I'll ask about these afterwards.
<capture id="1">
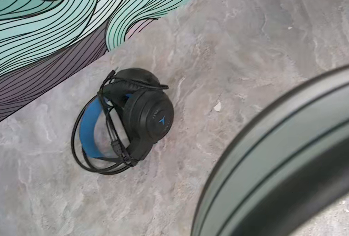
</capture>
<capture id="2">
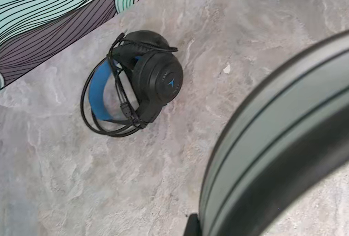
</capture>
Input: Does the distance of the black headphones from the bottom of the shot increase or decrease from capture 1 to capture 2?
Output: Increase.
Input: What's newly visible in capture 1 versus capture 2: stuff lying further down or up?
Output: Up.
